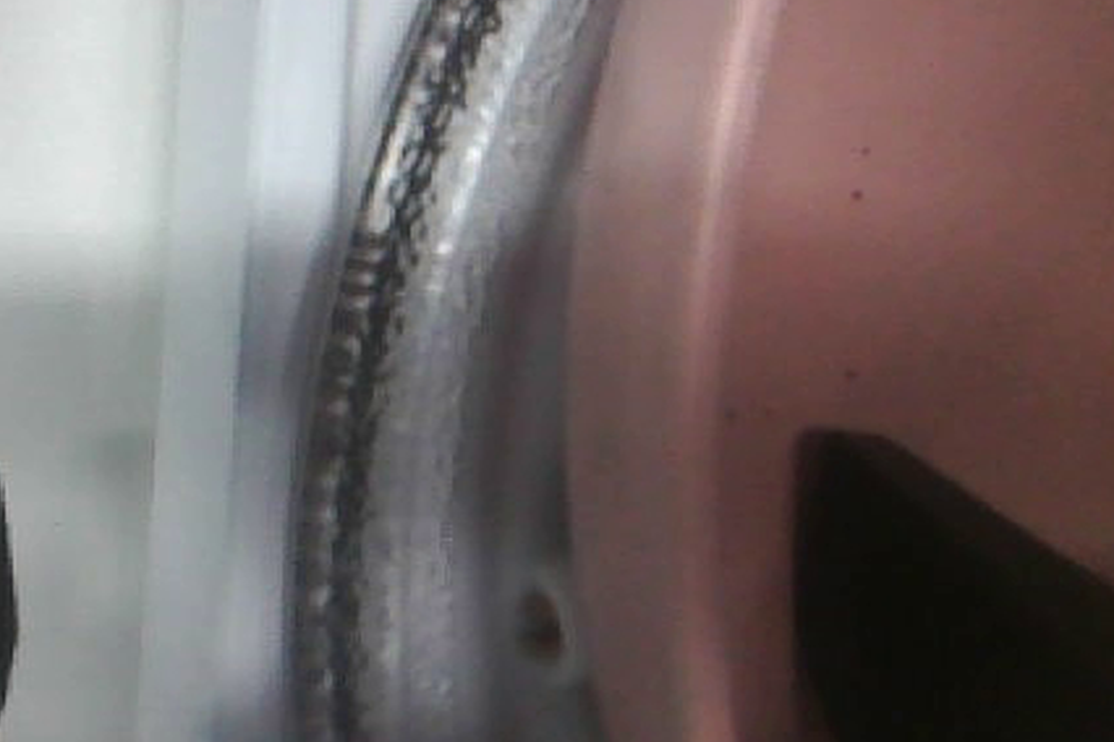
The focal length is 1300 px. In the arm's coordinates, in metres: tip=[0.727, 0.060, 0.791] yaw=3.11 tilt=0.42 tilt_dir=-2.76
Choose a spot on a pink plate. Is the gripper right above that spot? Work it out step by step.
Pink plate: pixel (966, 147)
Where the gripper would land: (393, 540)
Offset right in the picture ≈ 0.057 m
Offset up in the picture ≈ 0.035 m
Picture right, in the arm's axes = (cos(yaw), sin(yaw)) = (cos(3.11), sin(3.11)) = (-1.000, 0.032)
Picture up, in the arm's axes = (-sin(yaw), cos(yaw)) = (-0.032, -1.000)
Move = offset right × picture right + offset up × picture up = 0.057 × (-1.000, 0.032) + 0.035 × (-0.032, -1.000) = (-0.058, -0.033) m
New position = tip + move = (0.727, 0.060) + (-0.058, -0.033) = (0.669, 0.027) m
Distance to move = √((-0.058)² + (-0.033)²) = 0.067 m
Lined up (within 0.02 m)? 0.067 ≥ 0.02, so no
